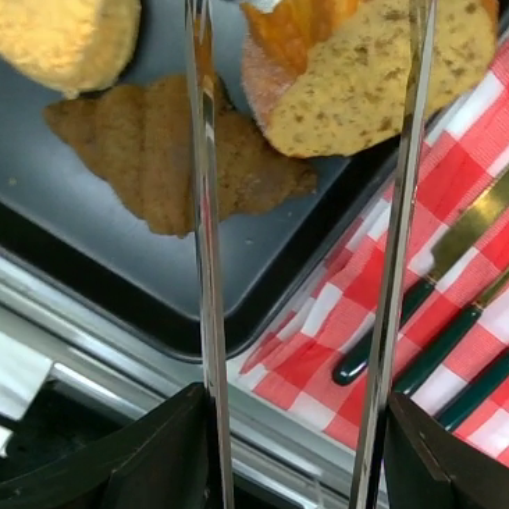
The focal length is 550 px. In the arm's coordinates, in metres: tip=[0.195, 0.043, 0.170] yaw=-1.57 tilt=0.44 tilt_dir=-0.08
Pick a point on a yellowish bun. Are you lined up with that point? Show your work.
Yellowish bun: pixel (60, 32)
Where the gripper would land: (296, 241)
Gap right in the picture ~ -0.093 m
Gap up in the picture ~ 0.095 m
Picture right, in the arm's axes = (cos(yaw), sin(yaw)) = (cos(-1.57), sin(-1.57)) = (0.001, -1.000)
Picture up, in the arm's axes = (-sin(yaw), cos(yaw)) = (1.000, 0.001)
Move = gap right * picture right + gap up * picture up = -0.093 * (0.001, -1.000) + 0.095 * (1.000, 0.001) = (0.095, 0.093) m
New position = tip + move = (0.195, 0.043) + (0.095, 0.093) = (0.290, 0.136) m
Length of the move = sqrt(0.095**2 + 0.093**2) = 0.133 m
Lined up (within 0.02 m)? 0.133 >= 0.02, so no
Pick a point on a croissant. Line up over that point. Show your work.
Croissant: pixel (164, 150)
Where the gripper would land: (296, 241)
Gap right in the picture ~ -0.054 m
Gap up in the picture ~ 0.051 m
Picture right, in the arm's axes = (cos(yaw), sin(yaw)) = (cos(-1.57), sin(-1.57)) = (0.001, -1.000)
Picture up, in the arm's axes = (-sin(yaw), cos(yaw)) = (1.000, 0.001)
Move = gap right * picture right + gap up * picture up = -0.054 * (0.001, -1.000) + 0.051 * (1.000, 0.001) = (0.051, 0.054) m
New position = tip + move = (0.195, 0.043) + (0.051, 0.054) = (0.246, 0.097) m
Length of the move = sqrt(0.051**2 + 0.054**2) = 0.074 m
Already lined up (within 0.02 m)? 0.074 >= 0.02, so no
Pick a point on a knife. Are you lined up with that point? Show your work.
Knife: pixel (470, 234)
Where the gripper would land: (296, 241)
Gap right in the picture ~ 0.093 m
Gap up in the picture ~ 0.004 m
Picture right, in the arm's axes = (cos(yaw), sin(yaw)) = (cos(-1.57), sin(-1.57)) = (0.001, -1.000)
Picture up, in the arm's axes = (-sin(yaw), cos(yaw)) = (1.000, 0.001)
Move = gap right * picture right + gap up * picture up = 0.093 * (0.001, -1.000) + 0.004 * (1.000, 0.001) = (0.004, -0.093) m
New position = tip + move = (0.195, 0.043) + (0.004, -0.093) = (0.199, -0.050) m
Length of the move = sqrt(0.004**2 + (-0.093)**2) = 0.093 m
Lined up (within 0.02 m)? 0.093 >= 0.02, so no
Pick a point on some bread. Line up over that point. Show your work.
Bread: pixel (352, 84)
Where the gripper would land: (296, 241)
Gap right in the picture ~ 0.024 m
Gap up in the picture ~ 0.077 m
Picture right, in the arm's axes = (cos(yaw), sin(yaw)) = (cos(-1.57), sin(-1.57)) = (0.001, -1.000)
Picture up, in the arm's axes = (-sin(yaw), cos(yaw)) = (1.000, 0.001)
Move = gap right * picture right + gap up * picture up = 0.024 * (0.001, -1.000) + 0.077 * (1.000, 0.001) = (0.077, -0.024) m
New position = tip + move = (0.195, 0.043) + (0.077, -0.024) = (0.272, 0.019) m
Length of the move = sqrt(0.077**2 + (-0.024)**2) = 0.081 m
Already lined up (within 0.02 m)? 0.081 >= 0.02, so no
